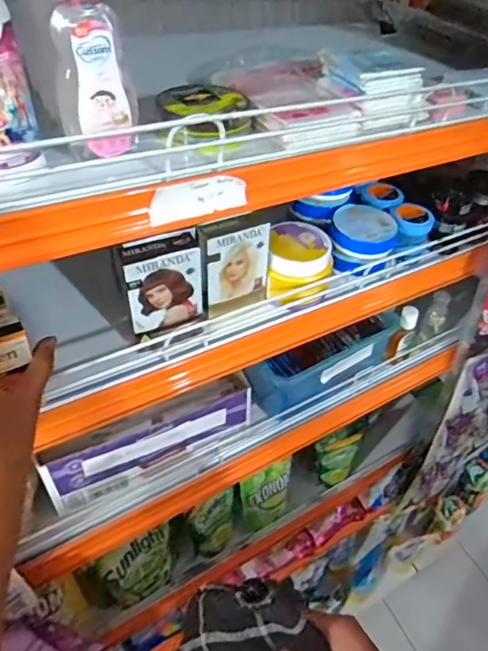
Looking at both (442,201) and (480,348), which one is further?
(480,348)

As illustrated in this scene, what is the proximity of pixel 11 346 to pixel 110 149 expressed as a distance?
16.6 centimetres

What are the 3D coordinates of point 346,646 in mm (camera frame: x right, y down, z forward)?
(69, 207, 348)

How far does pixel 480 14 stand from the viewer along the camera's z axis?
52.5cm

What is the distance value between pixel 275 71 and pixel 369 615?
1.35 meters

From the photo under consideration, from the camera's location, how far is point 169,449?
60.0cm

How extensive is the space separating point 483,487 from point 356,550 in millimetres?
388

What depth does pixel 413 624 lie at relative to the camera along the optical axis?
133.4 centimetres

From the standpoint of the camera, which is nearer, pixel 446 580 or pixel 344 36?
pixel 344 36

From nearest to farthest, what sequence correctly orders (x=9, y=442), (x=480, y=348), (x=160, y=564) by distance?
(x=9, y=442) → (x=480, y=348) → (x=160, y=564)

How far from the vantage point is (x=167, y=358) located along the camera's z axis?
0.50 metres

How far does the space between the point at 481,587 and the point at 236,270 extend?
52.97 inches

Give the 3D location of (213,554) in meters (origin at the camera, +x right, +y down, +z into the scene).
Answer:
(-0.044, 0.367, 0.879)

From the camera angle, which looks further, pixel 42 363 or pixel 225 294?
pixel 225 294

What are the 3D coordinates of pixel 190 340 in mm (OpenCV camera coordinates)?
(-49, 12, 497)

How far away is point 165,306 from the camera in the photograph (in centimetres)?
47.1

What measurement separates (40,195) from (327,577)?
115.7cm

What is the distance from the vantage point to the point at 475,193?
574 mm

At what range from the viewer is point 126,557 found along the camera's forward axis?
788mm

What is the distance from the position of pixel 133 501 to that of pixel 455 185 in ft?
1.74

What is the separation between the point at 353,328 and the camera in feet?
2.12

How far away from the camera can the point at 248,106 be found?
1.306ft

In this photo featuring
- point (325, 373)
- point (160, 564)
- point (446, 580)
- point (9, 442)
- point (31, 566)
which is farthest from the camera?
point (446, 580)
